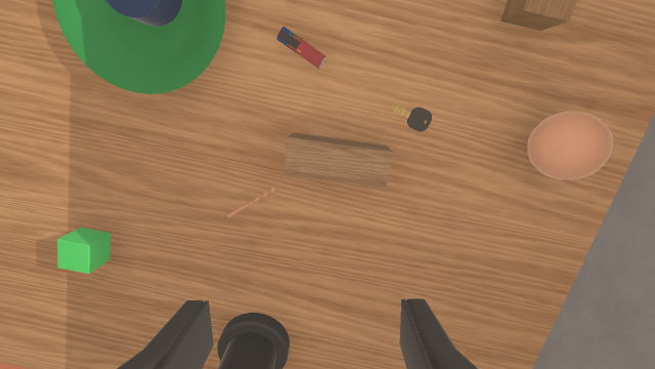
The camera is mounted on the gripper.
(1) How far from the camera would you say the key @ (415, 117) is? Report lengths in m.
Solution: 0.340 meters
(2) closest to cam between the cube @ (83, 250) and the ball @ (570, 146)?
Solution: The ball
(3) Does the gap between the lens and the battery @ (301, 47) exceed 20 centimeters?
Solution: Yes
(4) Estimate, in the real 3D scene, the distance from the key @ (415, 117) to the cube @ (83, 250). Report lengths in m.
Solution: 0.391 meters
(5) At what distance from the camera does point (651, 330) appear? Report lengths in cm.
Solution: 41.6 centimeters
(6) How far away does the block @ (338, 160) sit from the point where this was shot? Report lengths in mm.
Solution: 310 millimeters
